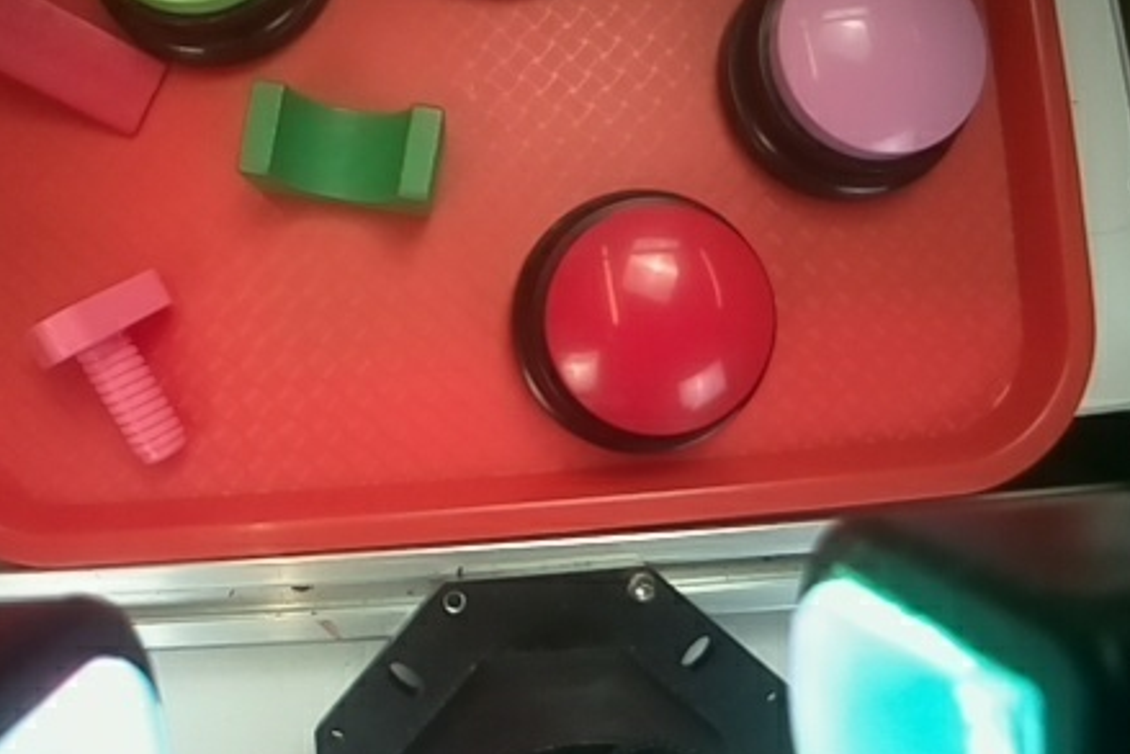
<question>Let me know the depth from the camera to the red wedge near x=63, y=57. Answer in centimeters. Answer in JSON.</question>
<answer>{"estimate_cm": 27.2}</answer>
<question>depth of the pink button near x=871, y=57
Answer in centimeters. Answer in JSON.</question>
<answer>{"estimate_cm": 26.2}</answer>
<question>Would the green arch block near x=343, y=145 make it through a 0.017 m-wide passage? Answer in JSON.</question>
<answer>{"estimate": false}</answer>
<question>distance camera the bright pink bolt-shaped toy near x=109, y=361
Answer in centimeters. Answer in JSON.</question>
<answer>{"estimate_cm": 26.4}</answer>
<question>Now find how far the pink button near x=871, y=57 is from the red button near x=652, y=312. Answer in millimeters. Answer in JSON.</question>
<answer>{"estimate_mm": 107}</answer>
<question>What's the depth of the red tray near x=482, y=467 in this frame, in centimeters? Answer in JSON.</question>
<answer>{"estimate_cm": 28.4}</answer>
